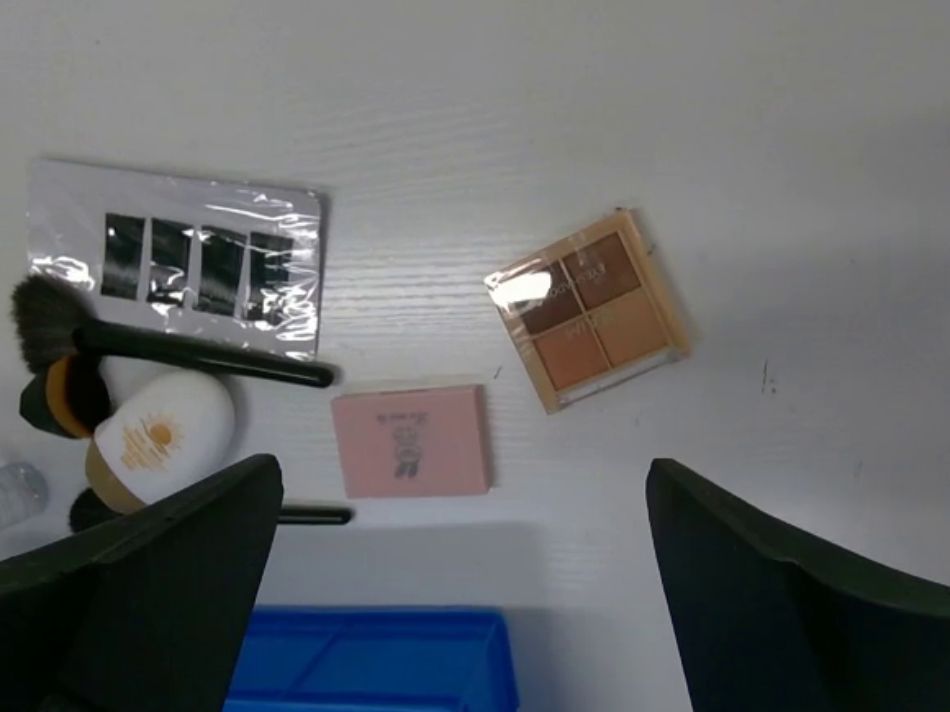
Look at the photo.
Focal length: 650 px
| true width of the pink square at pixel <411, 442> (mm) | 52 |
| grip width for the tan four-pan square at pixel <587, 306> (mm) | 68 |
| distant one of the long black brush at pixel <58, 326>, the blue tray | long black brush |
